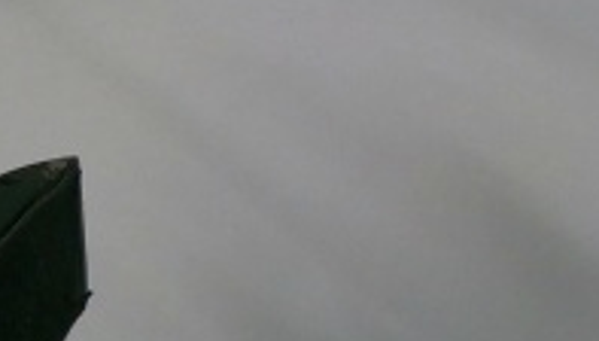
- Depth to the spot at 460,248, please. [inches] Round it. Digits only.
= 7
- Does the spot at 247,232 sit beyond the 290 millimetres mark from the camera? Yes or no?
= no
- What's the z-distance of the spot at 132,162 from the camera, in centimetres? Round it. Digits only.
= 19
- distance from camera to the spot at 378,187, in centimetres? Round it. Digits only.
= 18
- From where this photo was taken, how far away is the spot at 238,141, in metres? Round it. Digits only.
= 0.19
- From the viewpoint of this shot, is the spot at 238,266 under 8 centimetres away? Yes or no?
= no
